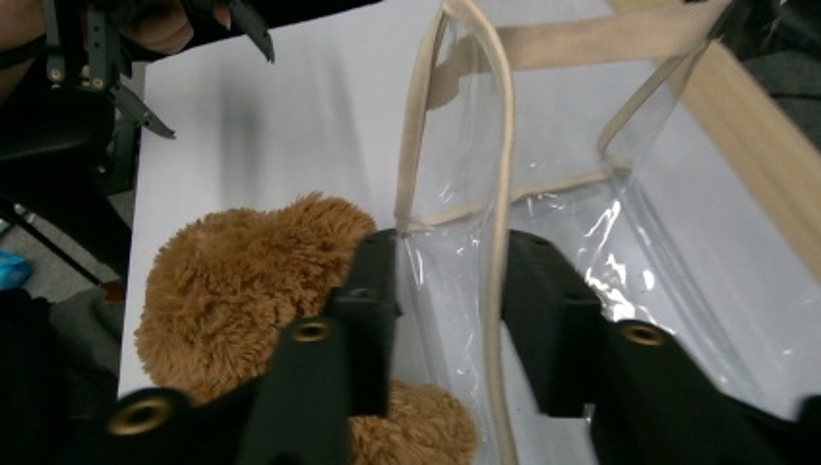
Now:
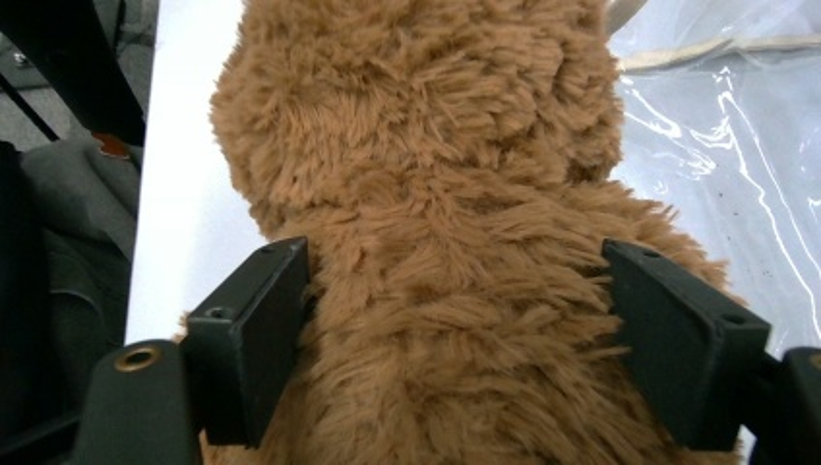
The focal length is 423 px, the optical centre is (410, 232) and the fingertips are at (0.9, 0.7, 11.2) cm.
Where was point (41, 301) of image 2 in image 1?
[62, 427]
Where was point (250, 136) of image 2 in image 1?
[148, 362]
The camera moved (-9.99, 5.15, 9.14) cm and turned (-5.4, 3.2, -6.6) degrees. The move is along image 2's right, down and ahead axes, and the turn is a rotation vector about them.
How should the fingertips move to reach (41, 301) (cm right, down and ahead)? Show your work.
Same point in image 1: (62, 427)
Lens distortion: small
Without the rotation = (62, 427) rotated by (5.4, -3.2, 6.6) degrees = (15, 346)
Disparity in y = 346 - 301 = 45 px
Pixels from centre = 346 - 232 = 114 px
Depth = (focal length * move down - pixels from centre * move ahead) / disparity = (423 * 5.15 - 114 * 9.14) / 45 = (2178.45 - 1041.96) / 45 = 1136.49 / 45 = 25.3 cm
Right of the camera ~ -22.3 cm
Down from the camera ~ 4.2 cm
From the fingertips = (right, down, depth) - fingertips = (-22.3, 4.2, 25.3) - (0.9, 0.7, 11.2) = (-23.2, 3.5, 14.1) cm
Would closing now pinch that exact spot? no
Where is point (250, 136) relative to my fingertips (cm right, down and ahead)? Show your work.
Same point in image 1: (148, 362)
Lens distortion: small
Without the rotation = (148, 362) rotated by (5.4, -3.2, 6.6) degrees = (109, 291)
Disparity in y = 291 - 136 = 155 px
Pixels from centre = 291 - 232 = 59 px
Depth = (focal length * move down - pixels from centre * move ahead) / disparity = (423 * 5.15 - 59 * 9.14) / 155 = (2178.45 - 539.26) / 155 = 1639.19 / 155 = 10.6 cm
Right of the camera = (x - centre x) * depth / focal length = (250 - 410) * 10.6 / 423 = -4.0 cm
Down from the camera = (y - centre y) * depth / focal length = (136 - 232) * 10.6 / 423 = -2.4 cm
From the fingertips = (right, down, depth) - fingertips = (-4.0, -2.4, 10.6) - (0.9, 0.7, 11.2) = (-4.9, -3.1, -0.6) cm
Would closing now pinch that exact spot? no
